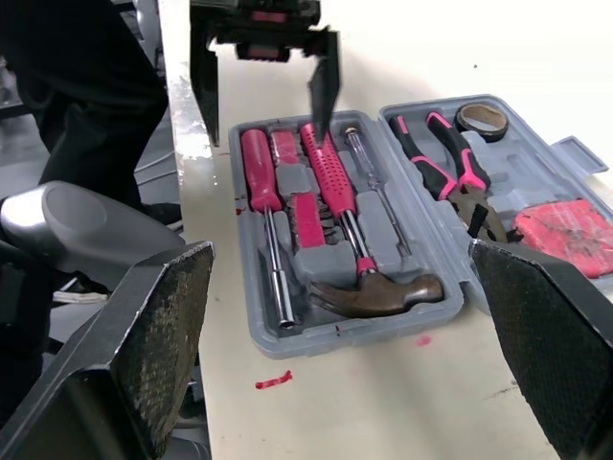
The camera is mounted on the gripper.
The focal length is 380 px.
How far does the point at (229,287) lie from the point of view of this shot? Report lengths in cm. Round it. approximately 24 centimetres
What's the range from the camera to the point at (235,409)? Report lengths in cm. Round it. approximately 19 centimetres
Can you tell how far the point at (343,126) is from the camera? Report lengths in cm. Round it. approximately 31 centimetres
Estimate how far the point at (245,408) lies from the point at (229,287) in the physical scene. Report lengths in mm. approximately 75 millimetres
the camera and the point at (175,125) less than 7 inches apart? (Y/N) N
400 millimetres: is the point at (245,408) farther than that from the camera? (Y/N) N
